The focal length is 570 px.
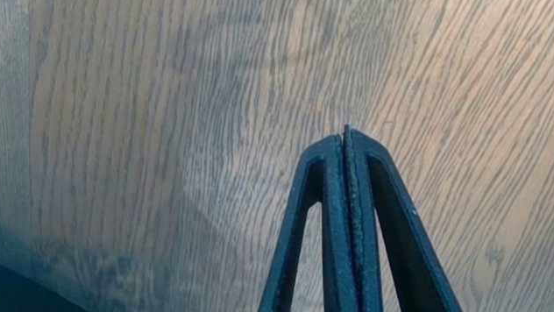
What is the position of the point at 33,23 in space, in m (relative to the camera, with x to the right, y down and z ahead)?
(-0.172, -0.094, 0.409)

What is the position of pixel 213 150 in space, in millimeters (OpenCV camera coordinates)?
(-49, -4, 437)

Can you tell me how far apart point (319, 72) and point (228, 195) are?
125 mm

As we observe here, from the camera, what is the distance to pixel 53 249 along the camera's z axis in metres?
0.496

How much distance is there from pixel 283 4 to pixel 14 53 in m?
0.201

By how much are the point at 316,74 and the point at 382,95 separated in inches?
1.98

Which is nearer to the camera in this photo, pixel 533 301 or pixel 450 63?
pixel 450 63

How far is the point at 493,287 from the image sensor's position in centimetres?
47.3

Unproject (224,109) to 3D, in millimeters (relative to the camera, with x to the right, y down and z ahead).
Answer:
(-38, -34, 422)

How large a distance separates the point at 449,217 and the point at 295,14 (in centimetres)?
20.1

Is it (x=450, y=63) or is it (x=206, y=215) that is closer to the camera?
(x=450, y=63)

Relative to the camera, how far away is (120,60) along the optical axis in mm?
414

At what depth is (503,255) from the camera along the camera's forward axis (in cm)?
45.9

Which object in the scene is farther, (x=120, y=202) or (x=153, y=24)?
(x=120, y=202)

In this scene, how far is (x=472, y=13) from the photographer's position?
0.374 m

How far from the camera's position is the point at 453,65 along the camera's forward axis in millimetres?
391

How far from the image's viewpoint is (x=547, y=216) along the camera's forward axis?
1.438 ft

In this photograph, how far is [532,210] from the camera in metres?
0.438

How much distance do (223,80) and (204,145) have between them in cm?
5.5

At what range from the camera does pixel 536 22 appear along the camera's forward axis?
1.223 ft

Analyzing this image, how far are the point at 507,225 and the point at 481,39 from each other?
0.514 feet
